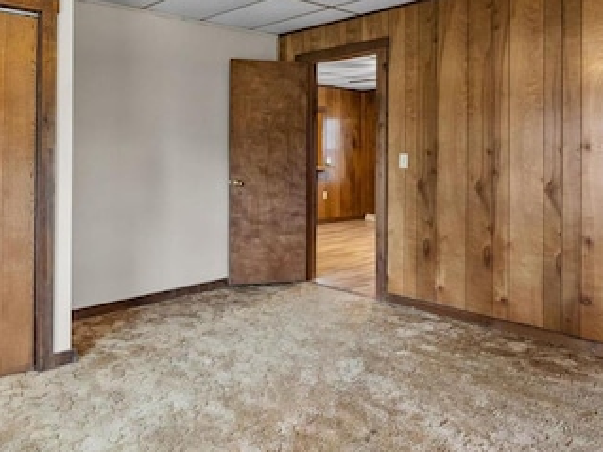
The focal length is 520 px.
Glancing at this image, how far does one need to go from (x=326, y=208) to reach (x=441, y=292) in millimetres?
5091

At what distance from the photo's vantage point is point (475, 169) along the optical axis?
417 centimetres

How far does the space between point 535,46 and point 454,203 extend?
1.25 metres

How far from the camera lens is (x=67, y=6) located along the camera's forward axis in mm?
2769

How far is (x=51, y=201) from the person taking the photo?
285cm

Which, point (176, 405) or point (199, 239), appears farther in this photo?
point (199, 239)

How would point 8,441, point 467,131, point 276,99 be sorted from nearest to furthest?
point 8,441, point 467,131, point 276,99

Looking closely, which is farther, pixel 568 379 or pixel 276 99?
pixel 276 99

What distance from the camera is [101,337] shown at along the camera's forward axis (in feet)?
11.5

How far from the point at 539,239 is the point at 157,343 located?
8.85 feet

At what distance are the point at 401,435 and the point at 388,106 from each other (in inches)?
109

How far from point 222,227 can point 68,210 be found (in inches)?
83.7

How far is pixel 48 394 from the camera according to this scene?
2670 millimetres

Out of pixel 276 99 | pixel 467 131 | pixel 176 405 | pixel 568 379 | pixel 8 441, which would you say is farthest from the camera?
pixel 276 99

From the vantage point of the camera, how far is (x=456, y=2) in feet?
13.3

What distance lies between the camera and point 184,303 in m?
4.44

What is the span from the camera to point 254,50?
5041 millimetres

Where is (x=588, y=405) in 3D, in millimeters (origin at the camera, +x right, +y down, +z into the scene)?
(1395, 872, 3103)

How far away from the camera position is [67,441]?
227cm

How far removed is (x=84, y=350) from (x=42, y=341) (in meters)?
0.39

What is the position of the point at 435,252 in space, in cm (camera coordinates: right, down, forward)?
(101, 18, 446)

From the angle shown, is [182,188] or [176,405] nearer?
[176,405]

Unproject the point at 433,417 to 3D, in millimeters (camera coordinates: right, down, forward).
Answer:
(597, 901, 2833)
